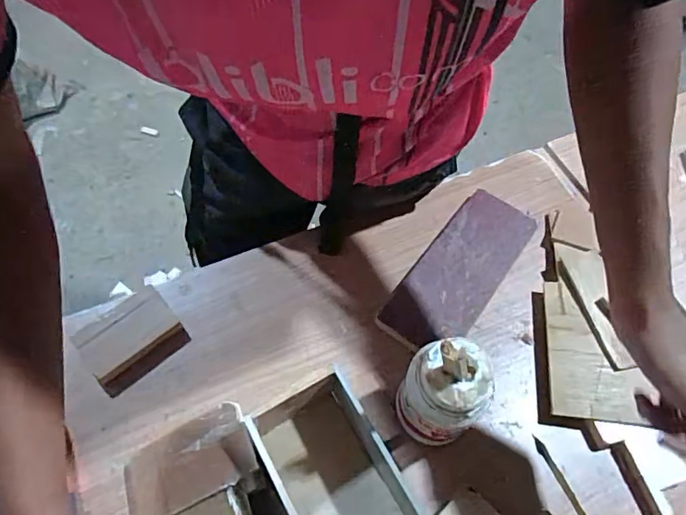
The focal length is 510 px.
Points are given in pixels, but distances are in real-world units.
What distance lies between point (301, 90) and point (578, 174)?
52.1 cm

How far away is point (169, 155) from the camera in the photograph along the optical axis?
67.78 inches

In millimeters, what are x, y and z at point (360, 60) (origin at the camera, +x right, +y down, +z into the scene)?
(11, -120, 309)

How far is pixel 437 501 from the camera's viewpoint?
1.627 feet

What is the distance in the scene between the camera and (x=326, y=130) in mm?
497

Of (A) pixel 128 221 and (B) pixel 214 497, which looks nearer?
(B) pixel 214 497

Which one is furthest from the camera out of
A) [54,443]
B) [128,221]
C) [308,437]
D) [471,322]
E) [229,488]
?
[128,221]

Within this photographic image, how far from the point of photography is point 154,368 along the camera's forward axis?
56.1 centimetres

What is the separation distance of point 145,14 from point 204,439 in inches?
14.22

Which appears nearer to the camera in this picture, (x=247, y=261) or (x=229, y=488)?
(x=229, y=488)

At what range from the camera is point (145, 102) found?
69.80 inches

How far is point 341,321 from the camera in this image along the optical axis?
1.938ft

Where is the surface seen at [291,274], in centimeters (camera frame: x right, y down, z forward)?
(-6.3, 2.0, 62.0)

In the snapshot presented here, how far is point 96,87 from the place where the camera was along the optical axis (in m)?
1.694

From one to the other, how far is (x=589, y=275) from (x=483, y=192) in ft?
0.560

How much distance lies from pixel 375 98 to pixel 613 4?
0.189 metres

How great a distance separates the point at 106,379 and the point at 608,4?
1.894ft

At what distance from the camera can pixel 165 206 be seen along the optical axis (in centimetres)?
161.2

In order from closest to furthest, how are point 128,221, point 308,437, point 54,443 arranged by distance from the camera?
1. point 54,443
2. point 308,437
3. point 128,221

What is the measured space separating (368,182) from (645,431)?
0.386m

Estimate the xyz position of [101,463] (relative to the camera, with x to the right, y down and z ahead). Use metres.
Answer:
(-0.241, 0.205, 0.511)

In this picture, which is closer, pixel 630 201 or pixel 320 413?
pixel 630 201

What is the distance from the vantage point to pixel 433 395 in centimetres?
42.7
